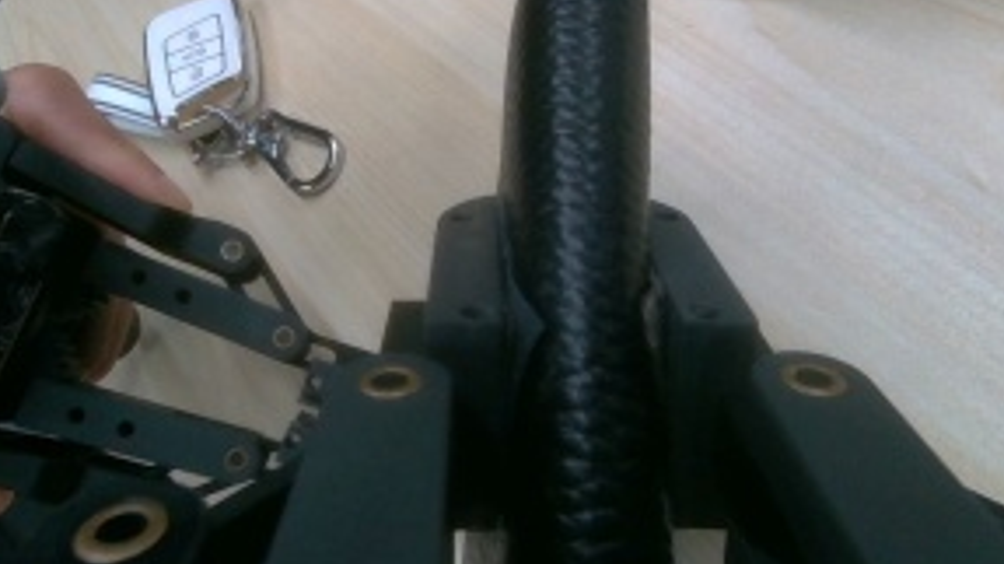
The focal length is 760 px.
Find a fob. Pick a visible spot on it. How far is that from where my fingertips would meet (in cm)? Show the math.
Where the fingertips would meet: pixel (545, 250), depth: about 11.2 cm
Fob: pixel (201, 36), depth: about 28.4 cm
Forward = object depth - fingertip depth = 28.4 - 11.2 = 17.2 cm
Right of the fingertips: about -11.5 cm
Down from the fingertips: about -7.0 cm
Distance = sqrt(forward^2 + right^2 + down^2) = sqrt(17.2^2 + (-11.5)^2 + (-7.0)^2) = 21.8 cm
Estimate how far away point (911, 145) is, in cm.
16.1
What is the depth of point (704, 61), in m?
0.194
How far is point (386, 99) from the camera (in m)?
0.247
